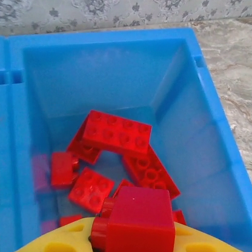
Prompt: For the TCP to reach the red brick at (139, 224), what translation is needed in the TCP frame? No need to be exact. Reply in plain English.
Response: 0 cm right, 3 cm up and 2 cm back, relative to the hand.

